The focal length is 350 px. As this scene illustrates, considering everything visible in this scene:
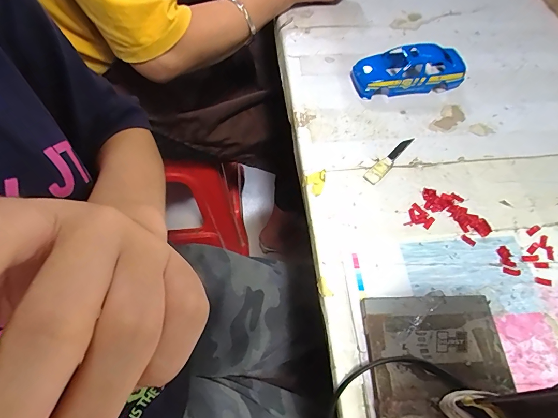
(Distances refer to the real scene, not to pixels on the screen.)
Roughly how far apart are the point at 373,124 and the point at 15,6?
32.4 cm

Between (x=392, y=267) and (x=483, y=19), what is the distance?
0.387 metres

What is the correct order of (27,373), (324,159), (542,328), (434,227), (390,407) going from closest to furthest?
(27,373)
(390,407)
(542,328)
(434,227)
(324,159)

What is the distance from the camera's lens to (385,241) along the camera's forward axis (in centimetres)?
31.7

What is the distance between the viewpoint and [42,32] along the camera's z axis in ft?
0.774

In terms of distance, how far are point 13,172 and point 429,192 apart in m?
0.332

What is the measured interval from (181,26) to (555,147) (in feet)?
1.430

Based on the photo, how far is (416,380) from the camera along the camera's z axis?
0.807 ft

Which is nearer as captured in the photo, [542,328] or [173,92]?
[542,328]

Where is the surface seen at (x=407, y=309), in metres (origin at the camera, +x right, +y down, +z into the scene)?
(0.101, 0.078, 0.271)

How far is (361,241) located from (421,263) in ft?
0.178

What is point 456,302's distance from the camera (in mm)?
276

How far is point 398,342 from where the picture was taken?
0.846 ft

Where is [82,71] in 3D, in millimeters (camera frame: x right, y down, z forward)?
(-156, -109, 274)

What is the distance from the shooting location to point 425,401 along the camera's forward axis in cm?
24.0

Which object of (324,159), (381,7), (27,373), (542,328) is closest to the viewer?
(27,373)

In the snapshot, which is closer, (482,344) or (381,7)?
(482,344)

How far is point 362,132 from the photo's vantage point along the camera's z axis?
0.385 metres

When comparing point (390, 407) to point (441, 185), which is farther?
point (441, 185)

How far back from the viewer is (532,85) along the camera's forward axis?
0.429 meters

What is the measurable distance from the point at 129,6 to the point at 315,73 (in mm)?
221

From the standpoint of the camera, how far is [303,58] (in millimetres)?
456

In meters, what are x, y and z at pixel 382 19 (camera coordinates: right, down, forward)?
(0.147, -0.269, 0.492)
